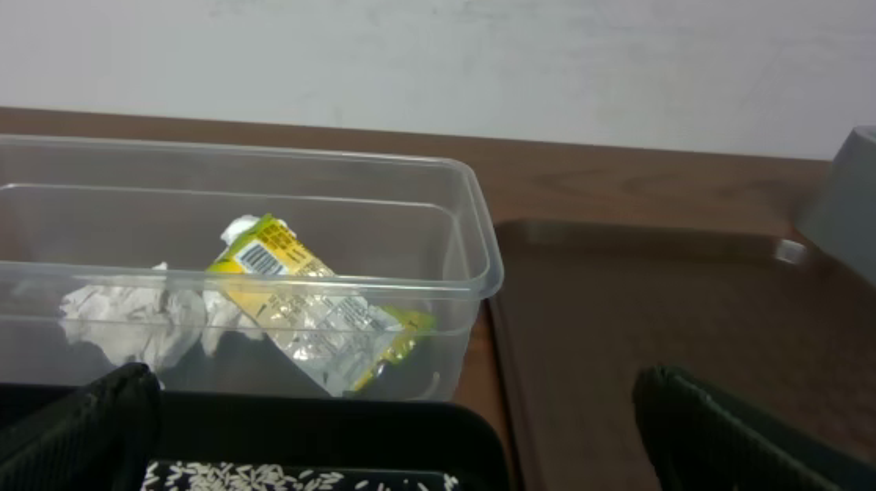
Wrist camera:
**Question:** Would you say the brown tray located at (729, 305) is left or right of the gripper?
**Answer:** right

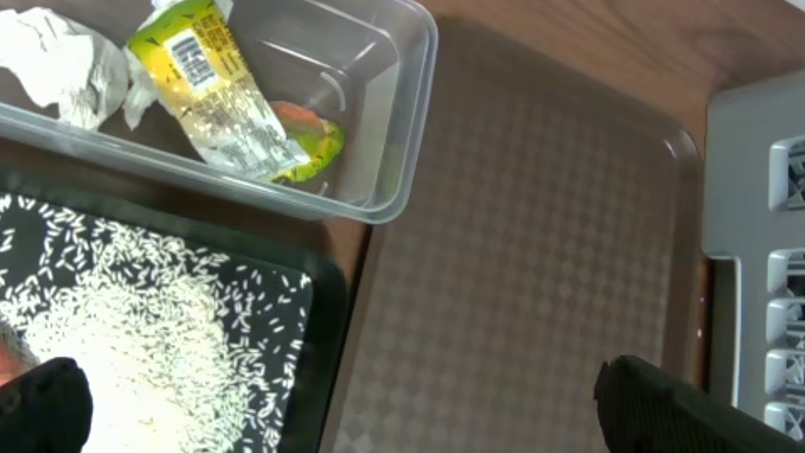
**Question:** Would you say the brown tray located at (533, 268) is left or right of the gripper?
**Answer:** right

